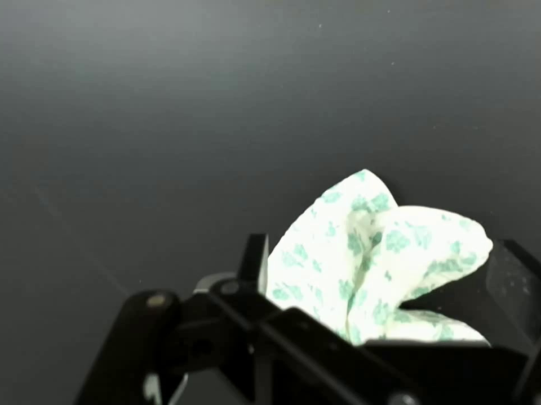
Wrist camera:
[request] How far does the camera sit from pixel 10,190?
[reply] 37 centimetres.
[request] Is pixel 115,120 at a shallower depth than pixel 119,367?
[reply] no
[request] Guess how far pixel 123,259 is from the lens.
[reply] Roughly 36 centimetres from the viewpoint.
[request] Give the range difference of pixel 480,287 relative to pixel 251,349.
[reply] Roughly 17 centimetres farther from the camera.
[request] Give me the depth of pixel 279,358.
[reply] 9 centimetres or so.
